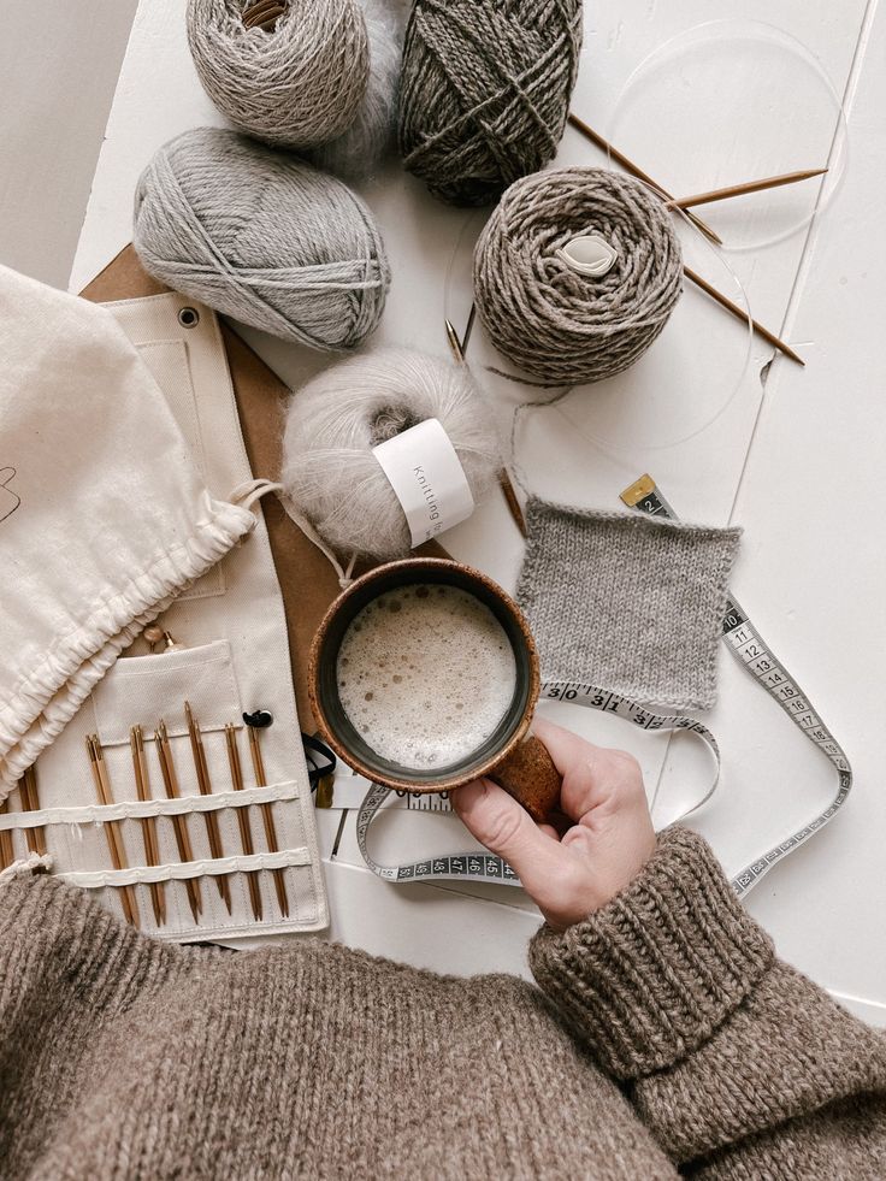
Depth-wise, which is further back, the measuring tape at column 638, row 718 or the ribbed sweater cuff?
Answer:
the measuring tape
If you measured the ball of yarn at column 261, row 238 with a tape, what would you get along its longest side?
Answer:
12.9 centimetres
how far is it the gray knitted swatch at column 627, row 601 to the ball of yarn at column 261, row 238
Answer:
25.6 centimetres
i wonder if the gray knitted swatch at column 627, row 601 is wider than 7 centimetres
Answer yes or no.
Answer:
yes
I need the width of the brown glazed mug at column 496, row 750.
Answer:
9.8 centimetres
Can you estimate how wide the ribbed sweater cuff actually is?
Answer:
9.2 centimetres
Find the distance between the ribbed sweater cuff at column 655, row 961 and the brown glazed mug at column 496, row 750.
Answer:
11.5 centimetres
